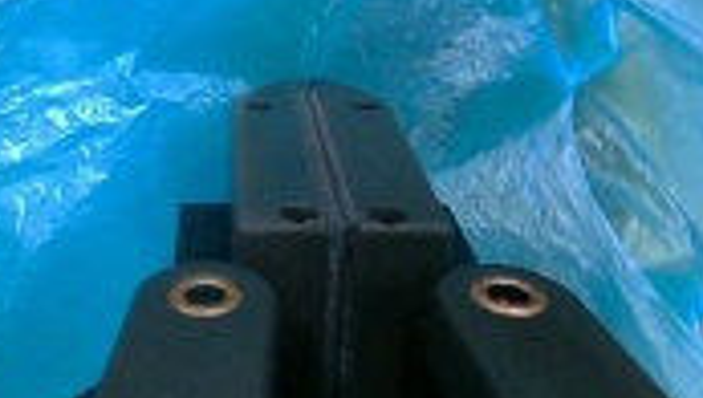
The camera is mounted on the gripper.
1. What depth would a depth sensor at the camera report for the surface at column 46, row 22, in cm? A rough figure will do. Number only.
12
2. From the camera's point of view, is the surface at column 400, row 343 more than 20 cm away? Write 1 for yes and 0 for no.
0
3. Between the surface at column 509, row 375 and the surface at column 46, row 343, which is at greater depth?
surface at column 46, row 343
